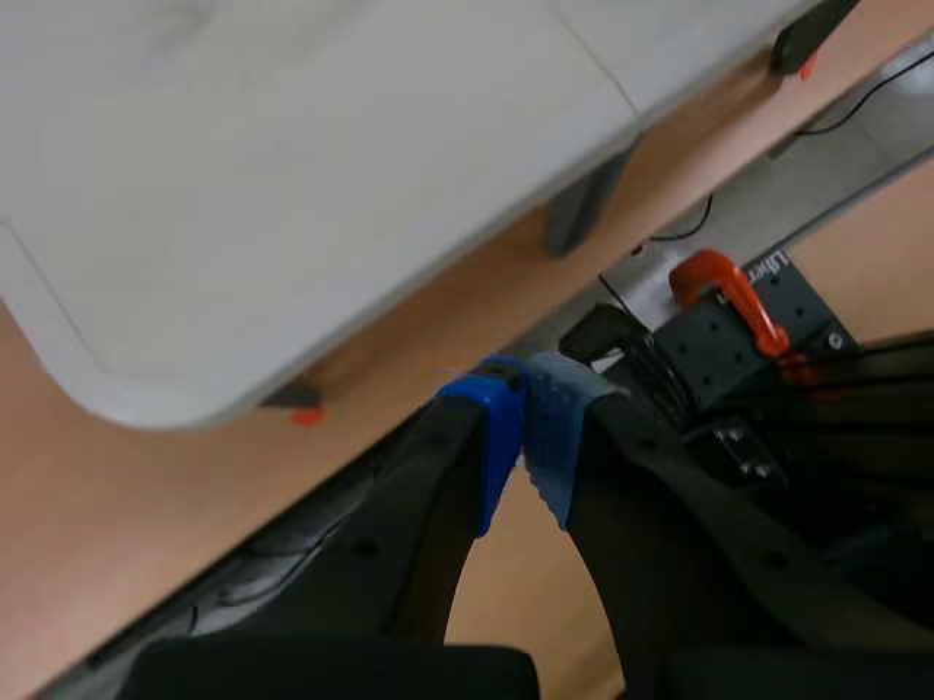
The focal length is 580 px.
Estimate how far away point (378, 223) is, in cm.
24.7
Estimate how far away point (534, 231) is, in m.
0.473
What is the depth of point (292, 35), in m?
0.257
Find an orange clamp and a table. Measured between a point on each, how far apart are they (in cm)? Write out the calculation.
Orange clamp: pixel (723, 285), depth ≈ 43.8 cm
Table: pixel (294, 175), depth ≈ 25.0 cm
Difference across the image ≈ 27.1 cm
Depth difference = 43.8 − 25.0 = 18.8 cm
Total distance = √(difference across the image² + depth difference²) = √(27.1² + 18.8²) = 33.0 cm
